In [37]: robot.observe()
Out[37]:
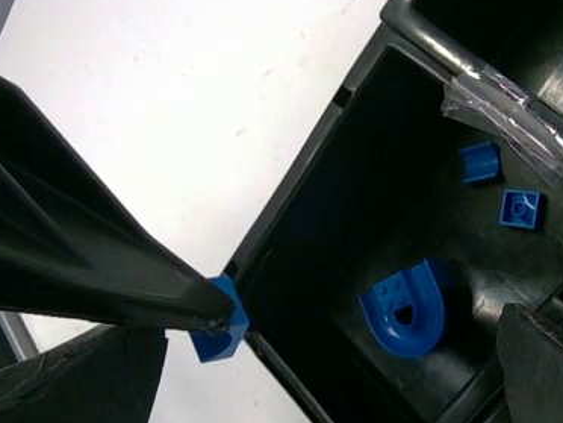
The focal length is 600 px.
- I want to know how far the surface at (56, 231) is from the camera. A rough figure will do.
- 131 millimeters
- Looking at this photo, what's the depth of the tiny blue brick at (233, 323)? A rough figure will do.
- 148 millimeters
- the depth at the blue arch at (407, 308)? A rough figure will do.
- 276 millimeters
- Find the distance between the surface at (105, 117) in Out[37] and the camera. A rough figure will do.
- 462 millimeters
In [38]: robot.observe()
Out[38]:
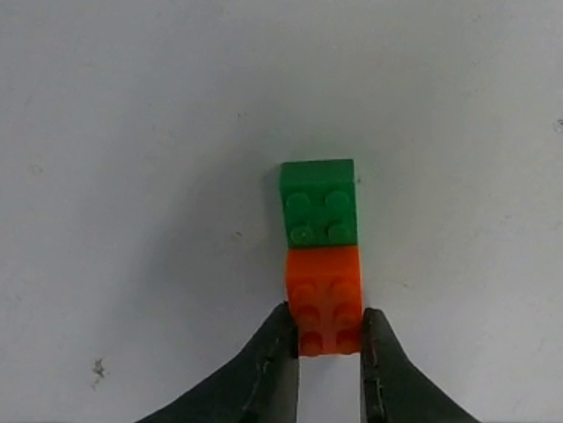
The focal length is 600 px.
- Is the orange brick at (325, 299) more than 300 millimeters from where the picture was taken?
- nope
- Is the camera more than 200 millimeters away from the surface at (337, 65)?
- nope
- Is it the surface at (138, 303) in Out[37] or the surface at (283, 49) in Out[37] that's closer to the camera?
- the surface at (138, 303) in Out[37]
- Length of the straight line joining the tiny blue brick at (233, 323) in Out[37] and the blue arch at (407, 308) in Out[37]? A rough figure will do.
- 149 millimeters
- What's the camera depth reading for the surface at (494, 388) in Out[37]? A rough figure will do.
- 186 millimeters
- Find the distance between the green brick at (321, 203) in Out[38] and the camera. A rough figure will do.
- 125 millimeters
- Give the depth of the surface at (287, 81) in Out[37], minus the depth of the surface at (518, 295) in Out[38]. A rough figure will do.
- 204 millimeters
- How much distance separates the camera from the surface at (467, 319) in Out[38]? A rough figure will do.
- 151 millimeters
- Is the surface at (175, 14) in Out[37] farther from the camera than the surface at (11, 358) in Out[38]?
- yep
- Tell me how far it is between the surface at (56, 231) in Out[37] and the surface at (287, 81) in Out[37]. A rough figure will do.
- 238 millimeters
